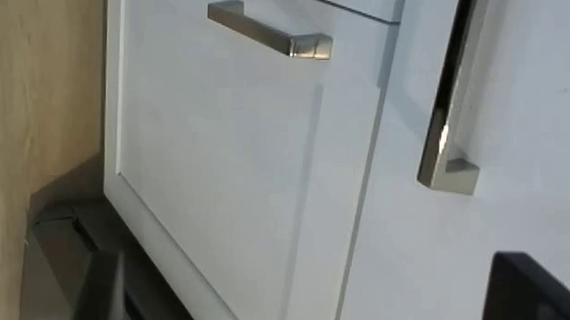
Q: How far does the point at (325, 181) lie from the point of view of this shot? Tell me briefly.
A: 52.1 centimeters from the camera.
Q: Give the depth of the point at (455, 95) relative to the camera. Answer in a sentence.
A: The point at (455, 95) sits about 37.3 centimeters away.
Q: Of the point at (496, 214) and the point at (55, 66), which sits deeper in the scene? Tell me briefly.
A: Probably the point at (55, 66).
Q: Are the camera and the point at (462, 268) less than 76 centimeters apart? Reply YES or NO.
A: YES
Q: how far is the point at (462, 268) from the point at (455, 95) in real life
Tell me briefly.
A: Around 10.6 centimeters, point to point.
